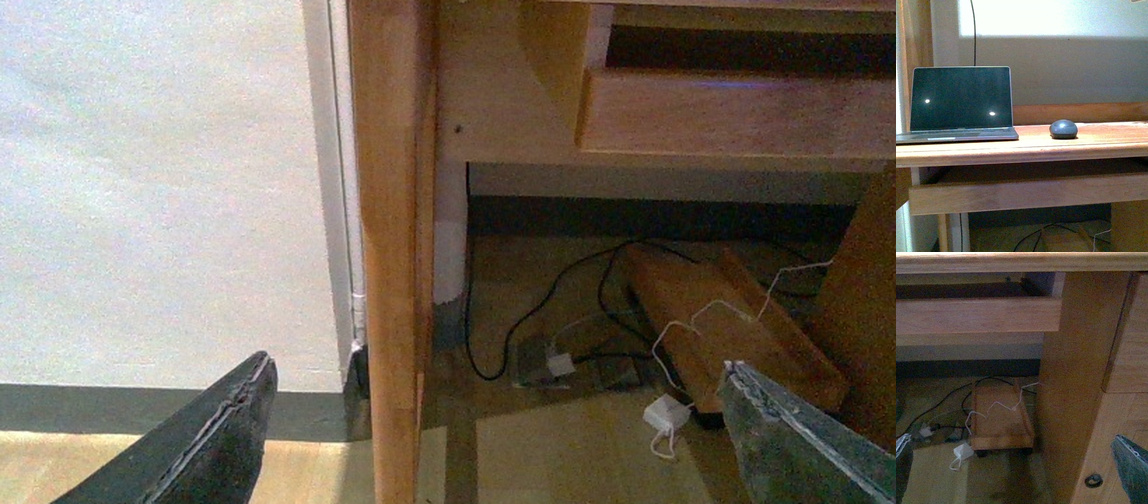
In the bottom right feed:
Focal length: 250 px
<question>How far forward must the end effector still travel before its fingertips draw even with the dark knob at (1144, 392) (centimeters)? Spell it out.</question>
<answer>thirty centimetres</answer>
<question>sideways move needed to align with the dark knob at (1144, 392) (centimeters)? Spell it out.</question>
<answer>twenty-seven centimetres to the right</answer>
